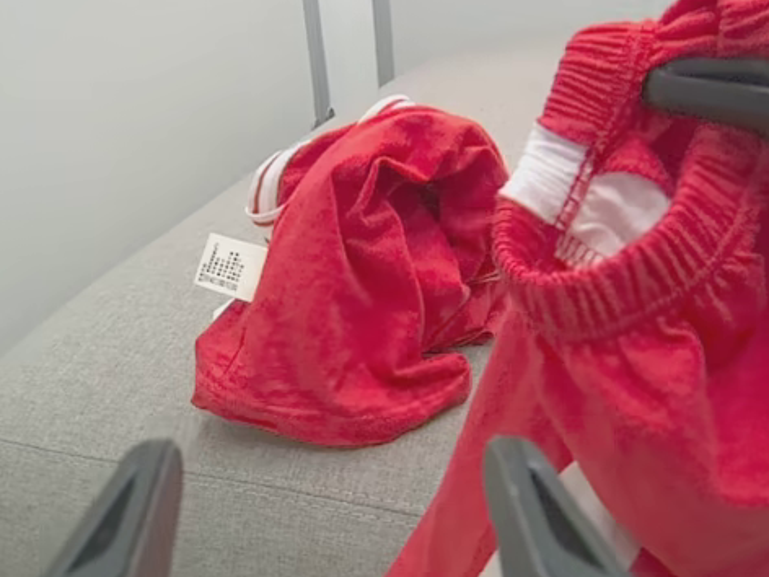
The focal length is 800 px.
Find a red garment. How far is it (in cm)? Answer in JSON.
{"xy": [329, 365], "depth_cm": 34.7}
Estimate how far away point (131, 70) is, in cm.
96.4
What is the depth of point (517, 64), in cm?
91.5
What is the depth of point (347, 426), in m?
0.355
